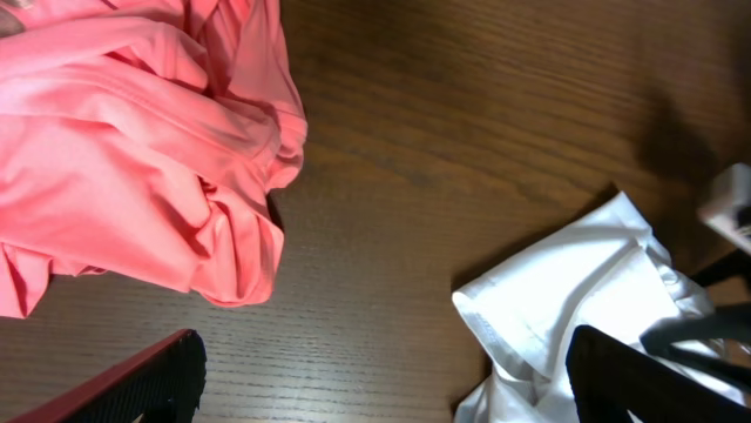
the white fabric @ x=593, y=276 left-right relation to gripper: Right.
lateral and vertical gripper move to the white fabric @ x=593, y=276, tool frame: Right: 15.6 cm, down: 9.1 cm.
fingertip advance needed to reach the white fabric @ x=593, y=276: 15.6 cm.
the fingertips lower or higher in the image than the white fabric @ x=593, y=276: Lower.
